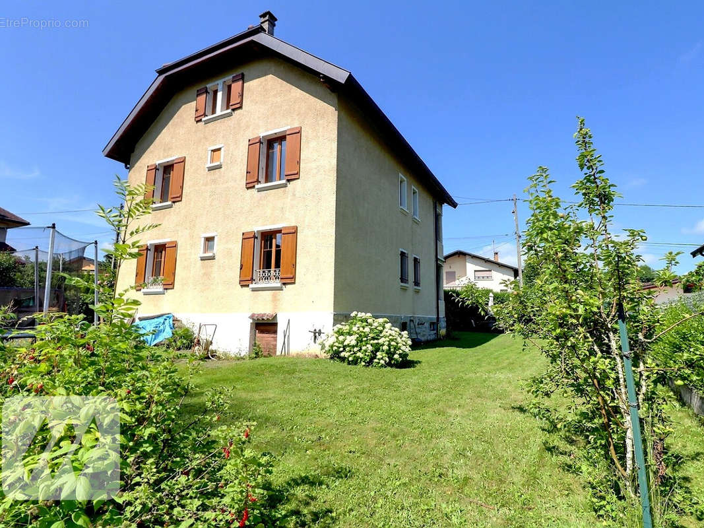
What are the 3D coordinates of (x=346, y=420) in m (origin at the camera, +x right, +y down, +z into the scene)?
(-0.06, 2.01, 4.42)

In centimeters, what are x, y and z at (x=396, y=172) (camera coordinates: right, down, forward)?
(189, -386, 1440)

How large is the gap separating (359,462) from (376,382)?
348 cm

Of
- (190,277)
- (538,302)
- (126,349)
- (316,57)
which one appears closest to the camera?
(126,349)

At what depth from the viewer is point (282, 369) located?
7.45m

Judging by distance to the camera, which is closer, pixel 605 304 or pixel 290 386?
pixel 605 304

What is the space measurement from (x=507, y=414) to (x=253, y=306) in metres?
7.93

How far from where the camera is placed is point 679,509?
226 centimetres

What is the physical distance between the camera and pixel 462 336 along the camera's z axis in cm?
1808

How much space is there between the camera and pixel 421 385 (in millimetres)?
6339

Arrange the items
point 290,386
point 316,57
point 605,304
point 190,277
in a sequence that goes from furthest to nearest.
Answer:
point 190,277 > point 316,57 > point 290,386 > point 605,304

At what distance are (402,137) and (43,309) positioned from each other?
11.6 meters

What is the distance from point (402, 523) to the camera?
2302 millimetres

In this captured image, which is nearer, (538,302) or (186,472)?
(186,472)

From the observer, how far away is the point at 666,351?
4883 mm

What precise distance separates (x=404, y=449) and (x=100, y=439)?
9.42 ft

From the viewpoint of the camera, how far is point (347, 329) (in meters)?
9.14

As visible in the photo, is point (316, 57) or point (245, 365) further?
point (316, 57)

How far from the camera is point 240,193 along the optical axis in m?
11.5

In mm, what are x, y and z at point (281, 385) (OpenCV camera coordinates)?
(-1250, 2167, 6212)

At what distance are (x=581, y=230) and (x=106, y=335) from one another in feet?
10.5

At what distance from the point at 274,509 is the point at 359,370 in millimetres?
5496

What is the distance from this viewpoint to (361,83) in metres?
10.4
